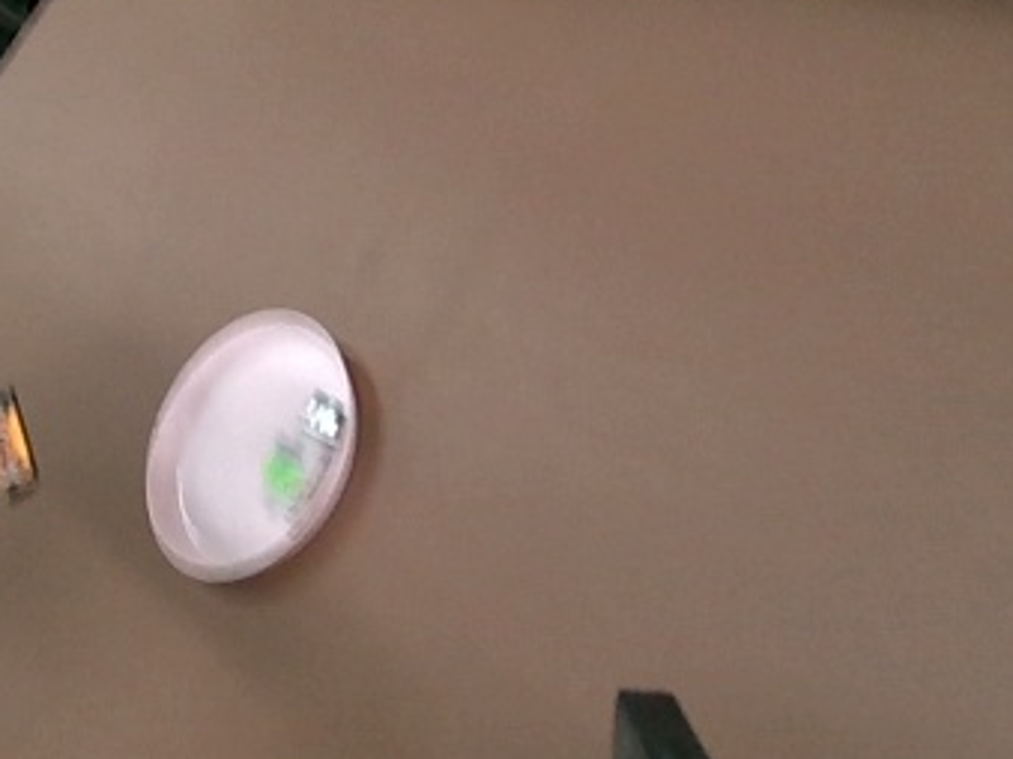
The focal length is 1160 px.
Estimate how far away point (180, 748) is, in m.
0.719
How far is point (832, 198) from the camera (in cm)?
61.2
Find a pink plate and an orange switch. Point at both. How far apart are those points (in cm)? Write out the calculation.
Pink plate: at (216, 488), depth ≈ 78.1 cm
Orange switch: at (7, 440), depth ≈ 47.3 cm
Offset in the image plane ≈ 8.6 cm
Depth offset = 78.1 - 47.3 = 30.8 cm
Total distance = √(offset in the image plane² + depth offset²) = √(8.6² + 30.8²) = 32.0 cm
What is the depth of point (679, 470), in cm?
60.0
